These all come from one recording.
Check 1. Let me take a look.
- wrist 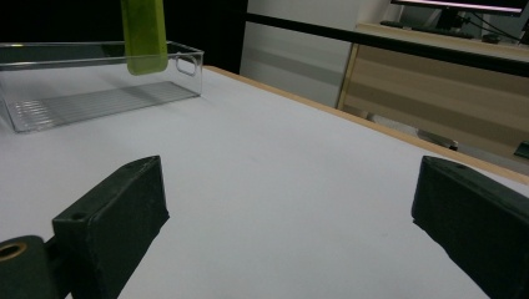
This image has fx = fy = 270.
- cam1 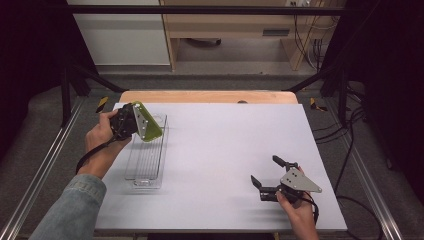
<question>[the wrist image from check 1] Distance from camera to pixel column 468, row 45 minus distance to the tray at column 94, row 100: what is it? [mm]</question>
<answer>737 millimeters.</answer>
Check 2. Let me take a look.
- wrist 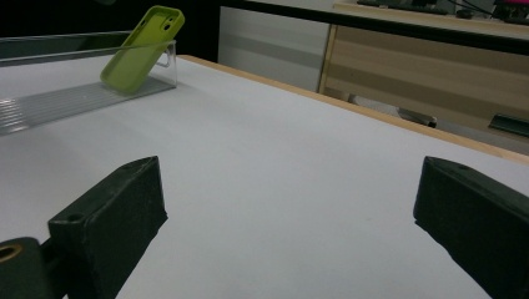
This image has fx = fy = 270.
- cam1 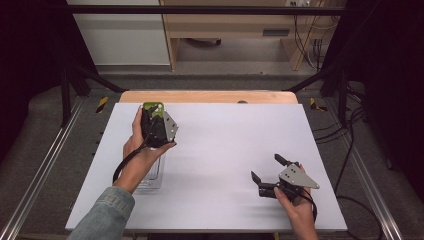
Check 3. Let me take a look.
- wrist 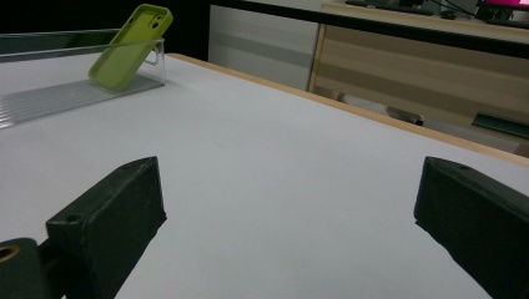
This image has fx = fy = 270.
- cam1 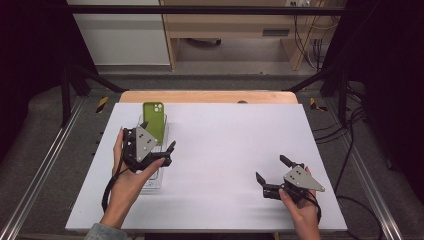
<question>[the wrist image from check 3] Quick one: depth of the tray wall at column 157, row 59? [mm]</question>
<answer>422 millimeters.</answer>
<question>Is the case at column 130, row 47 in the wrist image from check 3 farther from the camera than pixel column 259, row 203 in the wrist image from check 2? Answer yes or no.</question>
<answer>Yes.</answer>
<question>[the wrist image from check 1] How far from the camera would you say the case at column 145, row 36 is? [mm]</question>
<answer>395 millimeters.</answer>
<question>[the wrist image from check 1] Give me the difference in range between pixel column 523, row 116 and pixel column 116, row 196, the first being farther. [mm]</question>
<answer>1003 millimeters.</answer>
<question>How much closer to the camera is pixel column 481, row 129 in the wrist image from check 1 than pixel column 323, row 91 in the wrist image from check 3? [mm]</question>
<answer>513 millimeters.</answer>
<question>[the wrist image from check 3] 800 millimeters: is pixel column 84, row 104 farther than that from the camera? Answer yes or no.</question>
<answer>No.</answer>
